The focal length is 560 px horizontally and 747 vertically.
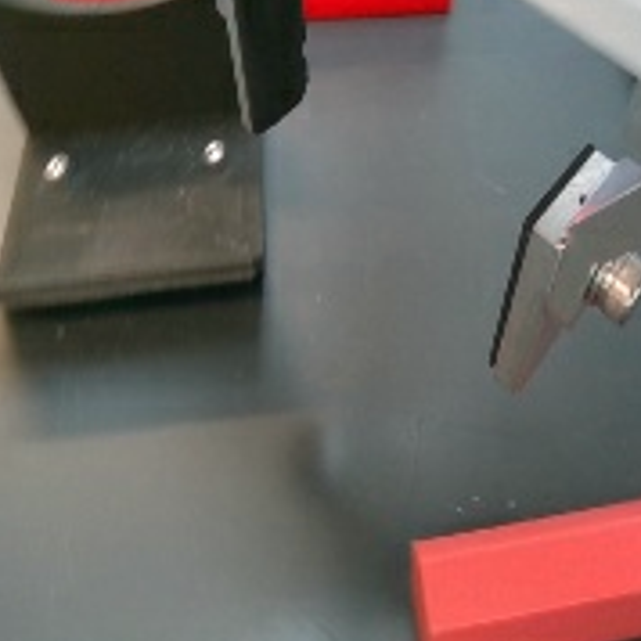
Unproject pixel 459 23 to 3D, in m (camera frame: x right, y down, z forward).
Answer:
(0.082, -0.133, 0.328)

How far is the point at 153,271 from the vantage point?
0.22m

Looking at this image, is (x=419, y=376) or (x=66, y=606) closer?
(x=66, y=606)

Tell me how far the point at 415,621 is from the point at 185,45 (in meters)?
0.21

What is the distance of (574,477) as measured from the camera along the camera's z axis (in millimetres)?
213

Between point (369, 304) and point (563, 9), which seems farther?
point (369, 304)

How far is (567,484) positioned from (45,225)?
0.24 metres

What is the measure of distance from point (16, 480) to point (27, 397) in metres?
0.03

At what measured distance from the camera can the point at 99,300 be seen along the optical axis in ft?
0.84

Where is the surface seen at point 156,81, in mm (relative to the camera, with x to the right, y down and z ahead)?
(-79, -87, 277)

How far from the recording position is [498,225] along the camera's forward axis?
265mm

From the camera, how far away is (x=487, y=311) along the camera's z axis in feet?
0.80

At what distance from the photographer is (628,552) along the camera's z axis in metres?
0.17

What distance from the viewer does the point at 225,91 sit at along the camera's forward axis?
0.931ft

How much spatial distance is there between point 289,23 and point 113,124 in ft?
0.55

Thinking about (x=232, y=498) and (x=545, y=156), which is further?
(x=545, y=156)

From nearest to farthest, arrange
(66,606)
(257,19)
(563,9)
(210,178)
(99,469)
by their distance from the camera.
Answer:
(563,9)
(257,19)
(66,606)
(99,469)
(210,178)

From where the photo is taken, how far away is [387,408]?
22.9 centimetres

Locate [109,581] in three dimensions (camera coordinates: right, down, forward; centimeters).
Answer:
(-7.6, 7.1, 20.7)

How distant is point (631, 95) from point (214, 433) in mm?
258

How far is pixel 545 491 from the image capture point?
211 mm

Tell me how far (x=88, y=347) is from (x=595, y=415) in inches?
8.46

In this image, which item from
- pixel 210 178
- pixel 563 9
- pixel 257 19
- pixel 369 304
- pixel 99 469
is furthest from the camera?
pixel 210 178
